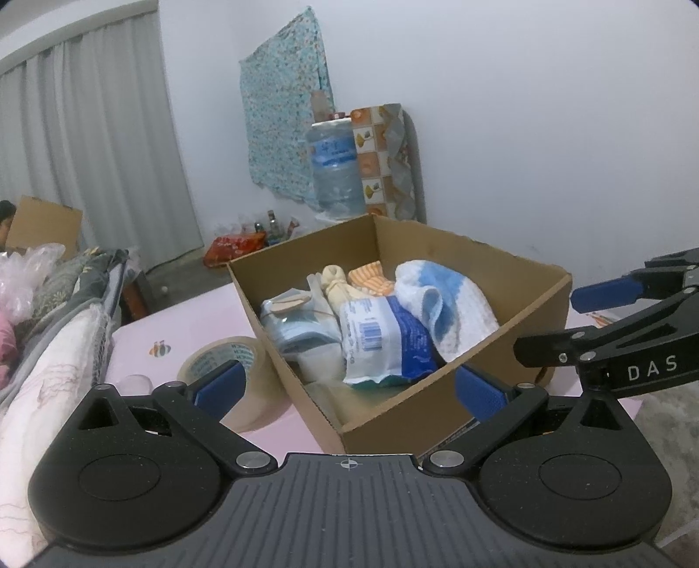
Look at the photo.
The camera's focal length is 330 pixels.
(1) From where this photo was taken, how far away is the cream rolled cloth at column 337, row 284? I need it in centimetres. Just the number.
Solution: 40.0
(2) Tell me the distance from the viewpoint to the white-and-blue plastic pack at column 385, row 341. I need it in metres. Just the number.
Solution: 0.271
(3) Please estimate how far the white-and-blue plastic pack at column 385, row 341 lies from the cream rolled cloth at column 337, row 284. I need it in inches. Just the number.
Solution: 5.8
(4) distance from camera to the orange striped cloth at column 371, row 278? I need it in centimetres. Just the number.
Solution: 42.0
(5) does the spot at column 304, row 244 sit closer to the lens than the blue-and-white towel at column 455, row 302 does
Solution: no
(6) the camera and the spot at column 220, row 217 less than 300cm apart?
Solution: yes
